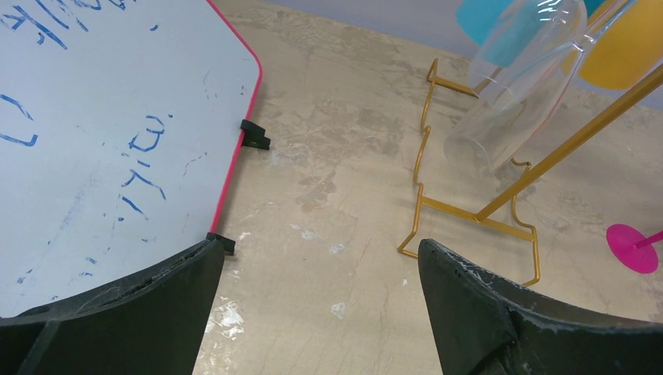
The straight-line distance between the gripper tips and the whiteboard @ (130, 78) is 26.2 cm.
